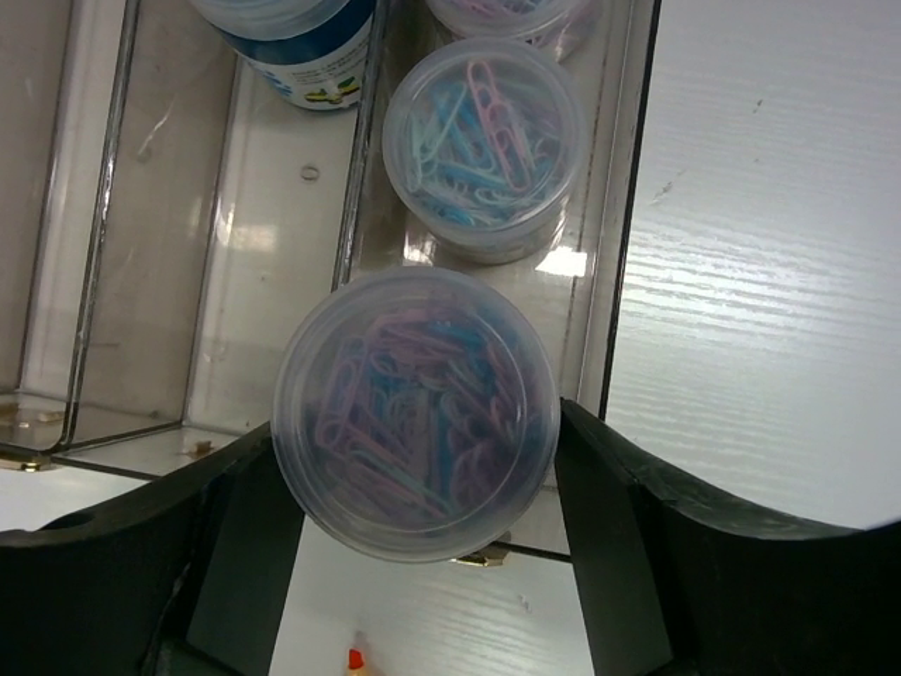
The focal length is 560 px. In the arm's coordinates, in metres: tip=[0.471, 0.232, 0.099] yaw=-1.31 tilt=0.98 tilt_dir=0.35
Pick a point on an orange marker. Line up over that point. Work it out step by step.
Orange marker: at (355, 656)
Going straight down, the gripper lands at: (433, 413)
Gap right in the image ≈ -0.043 m
Gap up in the image ≈ -0.095 m
Image right, in the arm's axes = (cos(yaw), sin(yaw)) = (cos(-1.31), sin(-1.31)) = (0.258, -0.966)
Image up, in the arm's axes = (-sin(yaw), cos(yaw)) = (0.966, 0.258)
Move = gap right × image right + gap up × image up = -0.043 × (0.258, -0.966) + (-0.095) × (0.966, 0.258) = (-0.103, 0.017) m
Goal = tip + move = (0.471, 0.232) + (-0.103, 0.017) = (0.368, 0.249) m
Length of the move = √((-0.103)² + 0.017²) = 0.104 m
Lined up to begin with (within 0.02 m)? 0.104 ≥ 0.02, so no
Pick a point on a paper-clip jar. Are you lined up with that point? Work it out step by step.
Paper-clip jar: at (416, 414)
Going straight down, the gripper lands at: (433, 413)
Gap right in the image ≈ 0.002 m
Gap up in the image ≈ 0.000 m
Image right, in the arm's axes = (cos(yaw), sin(yaw)) = (cos(-1.31), sin(-1.31)) = (0.258, -0.966)
Image up, in the arm's axes = (-sin(yaw), cos(yaw)) = (0.966, 0.258)
Move = gap right × image right + gap up × image up = 0.002 × (0.258, -0.966) + 0.000 × (0.966, 0.258) = (0.001, -0.002) m
Goal = tip + move = (0.471, 0.232) + (0.001, -0.002) = (0.472, 0.230) m
Length of the move = √(0.001² + (-0.002)²) = 0.002 m
Lined up (within 0.02 m)? 0.002 < 0.02, so yes
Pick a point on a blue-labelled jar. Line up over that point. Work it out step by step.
Blue-labelled jar: at (297, 48)
Going straight down, the gripper lands at: (433, 413)
Gap right in the image ≈ -0.045 m
Gap up in the image ≈ 0.114 m
Image right, in the arm's axes = (cos(yaw), sin(yaw)) = (cos(-1.31), sin(-1.31)) = (0.258, -0.966)
Image up, in the arm's axes = (-sin(yaw), cos(yaw)) = (0.966, 0.258)
Move = gap right × image right + gap up × image up = -0.045 × (0.258, -0.966) + 0.114 × (0.966, 0.258) = (0.099, 0.073) m
Goal = tip + move = (0.471, 0.232) + (0.099, 0.073) = (0.570, 0.305) m
Length of the move = √(0.099² + 0.073²) = 0.123 m
Lined up to begin with (within 0.02 m)? 0.123 ≥ 0.02, so no
